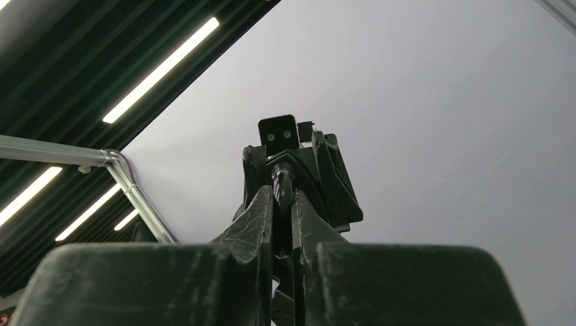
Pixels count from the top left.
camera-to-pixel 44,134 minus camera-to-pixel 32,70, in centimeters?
31.3cm farther.

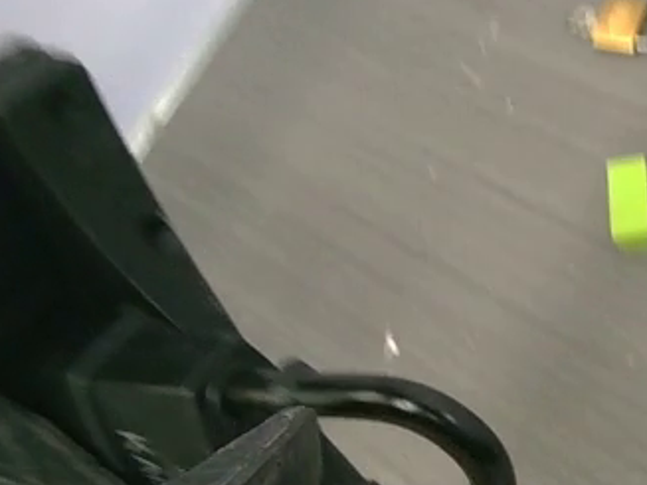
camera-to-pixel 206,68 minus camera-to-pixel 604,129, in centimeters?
23.2cm farther.

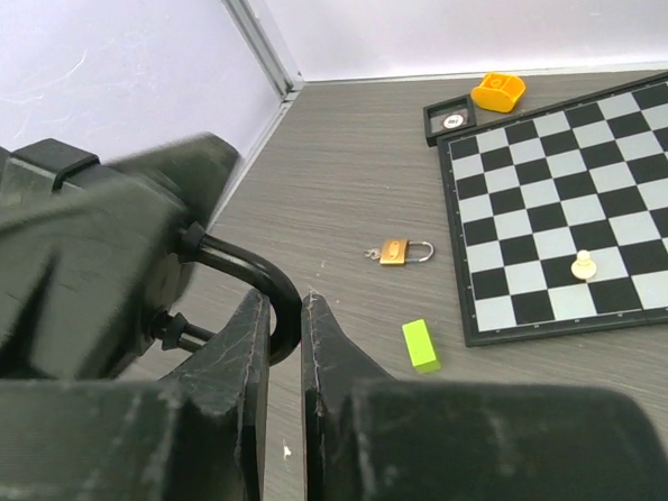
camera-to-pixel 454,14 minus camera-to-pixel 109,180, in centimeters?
58.8cm farther.

